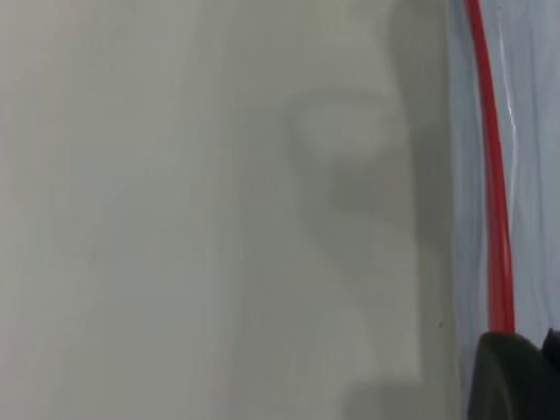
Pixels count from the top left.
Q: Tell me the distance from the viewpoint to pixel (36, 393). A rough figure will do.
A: About 29cm
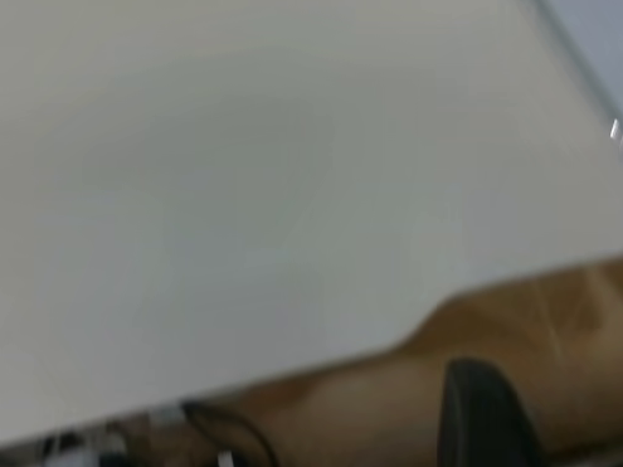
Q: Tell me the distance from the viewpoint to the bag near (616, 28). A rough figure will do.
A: About 51cm
